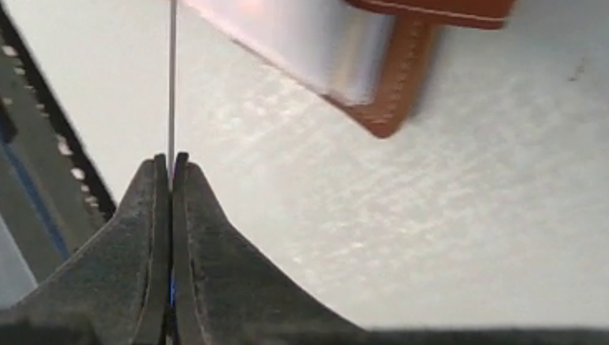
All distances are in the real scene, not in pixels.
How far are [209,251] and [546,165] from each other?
0.093 metres

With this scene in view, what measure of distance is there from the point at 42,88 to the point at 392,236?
0.188m

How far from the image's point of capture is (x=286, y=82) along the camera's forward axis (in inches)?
8.04

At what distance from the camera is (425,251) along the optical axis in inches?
7.78

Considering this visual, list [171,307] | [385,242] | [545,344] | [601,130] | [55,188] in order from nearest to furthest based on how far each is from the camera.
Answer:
[545,344]
[171,307]
[601,130]
[385,242]
[55,188]

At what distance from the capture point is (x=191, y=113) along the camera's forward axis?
241 millimetres

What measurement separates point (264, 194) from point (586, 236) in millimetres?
99

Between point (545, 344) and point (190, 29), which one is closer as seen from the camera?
point (545, 344)

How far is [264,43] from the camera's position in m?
0.186

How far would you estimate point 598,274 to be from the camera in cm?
16.7

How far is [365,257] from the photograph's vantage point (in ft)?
0.701

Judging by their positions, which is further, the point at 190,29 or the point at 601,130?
the point at 190,29

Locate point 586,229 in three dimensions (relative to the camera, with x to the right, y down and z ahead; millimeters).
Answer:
(58, 11, 164)

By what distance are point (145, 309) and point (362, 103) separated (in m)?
0.110

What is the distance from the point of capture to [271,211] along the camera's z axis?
0.769 ft

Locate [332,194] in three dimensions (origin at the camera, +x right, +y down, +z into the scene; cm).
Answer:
(0.7, 0.6, 21.2)

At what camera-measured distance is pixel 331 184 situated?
0.690ft

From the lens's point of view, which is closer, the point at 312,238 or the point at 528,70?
the point at 528,70

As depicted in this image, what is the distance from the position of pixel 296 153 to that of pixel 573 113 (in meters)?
0.083

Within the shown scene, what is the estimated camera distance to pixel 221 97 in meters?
0.226

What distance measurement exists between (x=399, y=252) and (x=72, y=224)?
0.199 meters

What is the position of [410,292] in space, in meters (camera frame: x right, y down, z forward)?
(0.027, 0.032, 0.208)

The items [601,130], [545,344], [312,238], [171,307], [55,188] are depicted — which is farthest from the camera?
[55,188]
